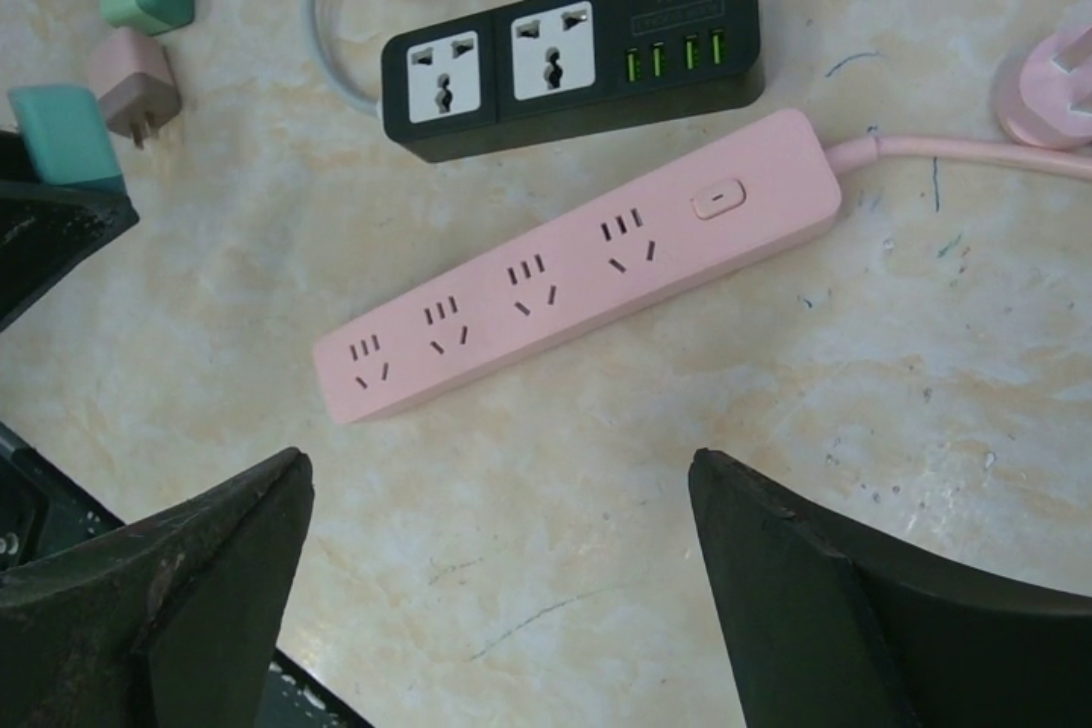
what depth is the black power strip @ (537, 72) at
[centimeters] Approximately 26.3 cm.
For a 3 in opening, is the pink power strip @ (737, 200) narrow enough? Yes.
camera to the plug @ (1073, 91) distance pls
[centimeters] The camera is 20.8 cm from the plug @ (1073, 91).
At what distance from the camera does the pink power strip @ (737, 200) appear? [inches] The camera is 9.2 in from the pink power strip @ (737, 200).
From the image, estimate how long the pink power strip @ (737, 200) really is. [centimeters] Estimated 22.6 cm.
